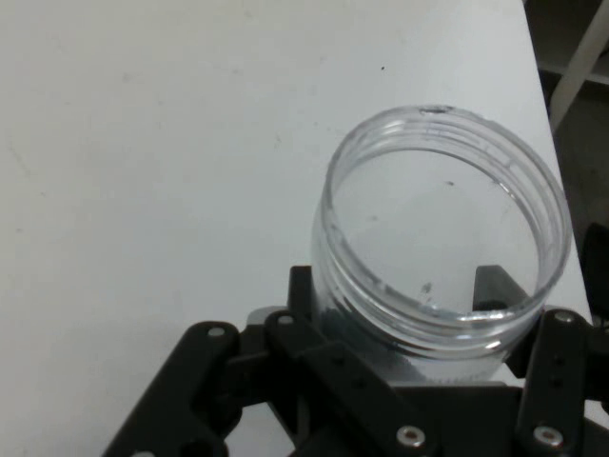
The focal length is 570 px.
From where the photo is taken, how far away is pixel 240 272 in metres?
0.360

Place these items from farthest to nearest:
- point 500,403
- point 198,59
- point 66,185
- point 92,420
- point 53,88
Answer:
point 198,59
point 53,88
point 66,185
point 92,420
point 500,403

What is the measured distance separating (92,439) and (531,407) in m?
0.248

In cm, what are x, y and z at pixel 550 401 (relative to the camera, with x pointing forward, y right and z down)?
(11.0, 4.6, 3.3)

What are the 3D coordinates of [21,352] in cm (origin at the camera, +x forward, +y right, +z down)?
(31.5, -15.4, 6.8)

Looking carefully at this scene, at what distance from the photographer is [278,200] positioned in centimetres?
39.8

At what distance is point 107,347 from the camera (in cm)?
32.2

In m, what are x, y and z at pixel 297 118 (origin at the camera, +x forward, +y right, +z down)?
(0.450, -0.006, -0.085)

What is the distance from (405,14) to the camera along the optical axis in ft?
1.819

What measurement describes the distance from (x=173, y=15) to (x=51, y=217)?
0.233 metres

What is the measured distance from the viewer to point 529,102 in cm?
49.5

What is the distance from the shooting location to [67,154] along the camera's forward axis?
402 mm

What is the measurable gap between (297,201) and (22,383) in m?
0.198

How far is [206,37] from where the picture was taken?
0.497m

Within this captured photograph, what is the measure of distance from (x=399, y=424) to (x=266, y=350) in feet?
0.168

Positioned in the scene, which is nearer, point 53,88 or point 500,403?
point 500,403

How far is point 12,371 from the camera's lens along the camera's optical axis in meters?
0.308

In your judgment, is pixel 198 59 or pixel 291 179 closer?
pixel 291 179

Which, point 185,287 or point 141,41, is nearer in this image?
point 185,287

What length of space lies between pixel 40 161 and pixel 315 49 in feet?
0.805

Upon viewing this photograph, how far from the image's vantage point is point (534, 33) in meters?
1.143

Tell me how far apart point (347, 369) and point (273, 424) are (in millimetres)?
208

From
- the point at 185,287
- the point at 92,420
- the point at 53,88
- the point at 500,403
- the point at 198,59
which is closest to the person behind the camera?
the point at 500,403
